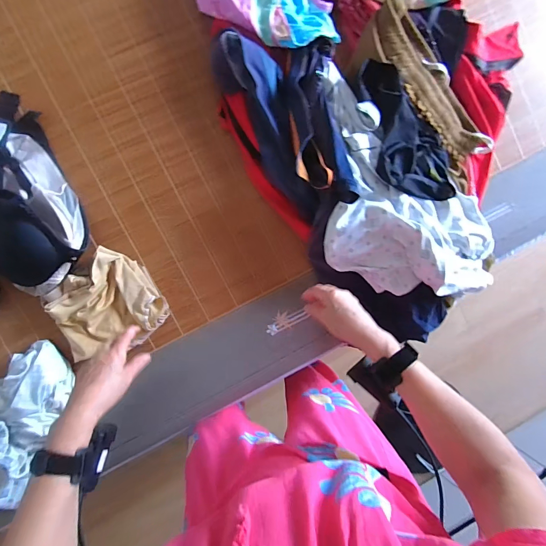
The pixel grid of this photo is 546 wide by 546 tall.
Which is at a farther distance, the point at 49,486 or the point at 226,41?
the point at 226,41

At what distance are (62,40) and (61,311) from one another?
0.503 meters

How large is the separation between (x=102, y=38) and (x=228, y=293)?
1.771 ft

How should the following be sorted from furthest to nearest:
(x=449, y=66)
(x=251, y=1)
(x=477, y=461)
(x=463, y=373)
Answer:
(x=463, y=373), (x=449, y=66), (x=251, y=1), (x=477, y=461)

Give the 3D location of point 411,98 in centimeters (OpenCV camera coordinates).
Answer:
(26.1, -32.9, 64.0)

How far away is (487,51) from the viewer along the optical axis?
72.6 cm

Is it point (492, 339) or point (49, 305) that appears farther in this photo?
point (492, 339)

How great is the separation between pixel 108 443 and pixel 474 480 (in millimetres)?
442

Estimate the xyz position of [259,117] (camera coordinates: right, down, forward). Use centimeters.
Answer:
(-2.6, -29.1, 63.4)

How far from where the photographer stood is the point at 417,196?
64.0cm

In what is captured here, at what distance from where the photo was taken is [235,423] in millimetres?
658

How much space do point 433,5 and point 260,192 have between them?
497 mm

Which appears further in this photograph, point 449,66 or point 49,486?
point 449,66

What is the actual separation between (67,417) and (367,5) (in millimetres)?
846

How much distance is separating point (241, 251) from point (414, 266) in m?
0.339

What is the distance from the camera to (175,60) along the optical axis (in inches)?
25.82

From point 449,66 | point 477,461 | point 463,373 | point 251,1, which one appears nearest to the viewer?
point 477,461

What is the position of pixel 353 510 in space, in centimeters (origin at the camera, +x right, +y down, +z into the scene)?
(6.3, 18.6, 26.6)

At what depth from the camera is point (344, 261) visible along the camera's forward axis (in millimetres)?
634

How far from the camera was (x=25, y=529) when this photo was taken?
1.139 ft

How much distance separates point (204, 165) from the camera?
674 mm

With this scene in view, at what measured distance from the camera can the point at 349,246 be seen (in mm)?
617

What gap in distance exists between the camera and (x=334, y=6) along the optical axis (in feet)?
2.233
